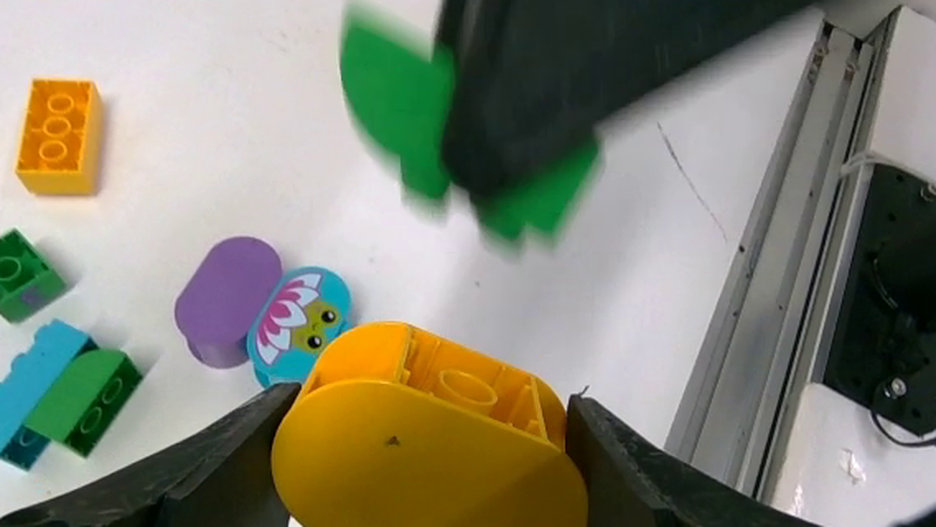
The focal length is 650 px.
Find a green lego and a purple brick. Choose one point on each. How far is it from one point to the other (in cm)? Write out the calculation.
Green lego: at (7, 272), depth ≈ 31.8 cm
Purple brick: at (234, 280), depth ≈ 31.9 cm
Gap across the image ≈ 11.4 cm
Depth gap = 31.9 - 31.8 = 0.1 cm
Total distance = √(gap across the image² + depth gap²) = √(11.4² + 0.1²) = 11.4 cm
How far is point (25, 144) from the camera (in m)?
0.340
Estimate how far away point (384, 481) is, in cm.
11.6
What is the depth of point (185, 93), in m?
0.396
